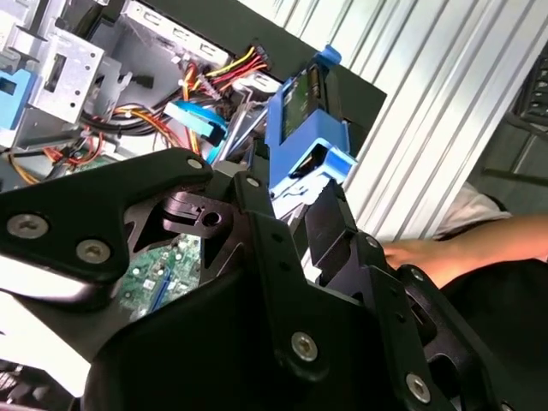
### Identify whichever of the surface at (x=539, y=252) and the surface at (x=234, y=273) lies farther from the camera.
the surface at (x=539, y=252)

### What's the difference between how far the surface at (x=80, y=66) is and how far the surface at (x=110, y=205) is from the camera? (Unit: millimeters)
174 mm

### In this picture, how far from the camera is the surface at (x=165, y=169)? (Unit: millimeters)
99 mm

